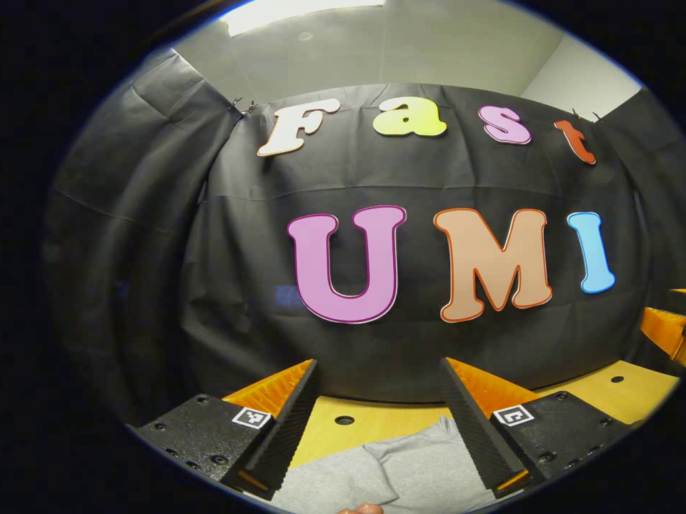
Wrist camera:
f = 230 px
larger camera distance the surface at (x=480, y=328) or the surface at (x=251, y=231): surface at (x=251, y=231)
the surface at (x=550, y=178) depth estimate (centimeters): 45.9
the surface at (x=374, y=407) to the surface at (x=251, y=231) straight line (centimeters): 67.1
camera range gap the surface at (x=374, y=407) over the surface at (x=518, y=295) (centimeters): 8.4
